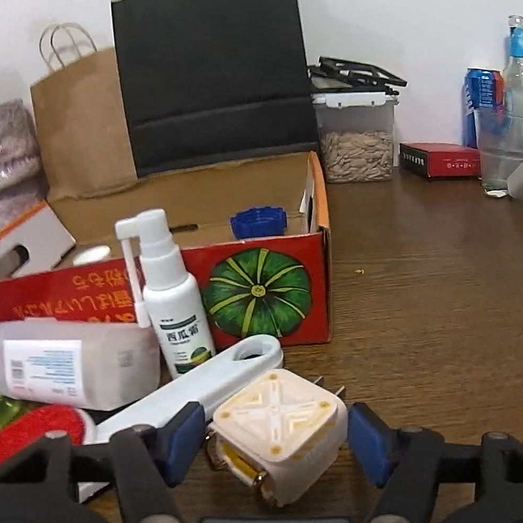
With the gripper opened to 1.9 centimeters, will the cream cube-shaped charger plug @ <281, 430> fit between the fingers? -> Nope.
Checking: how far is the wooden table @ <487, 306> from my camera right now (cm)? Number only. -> 24.0
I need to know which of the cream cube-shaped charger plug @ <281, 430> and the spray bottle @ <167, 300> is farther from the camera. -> spray bottle
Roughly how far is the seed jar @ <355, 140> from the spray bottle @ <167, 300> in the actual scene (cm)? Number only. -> 40.0
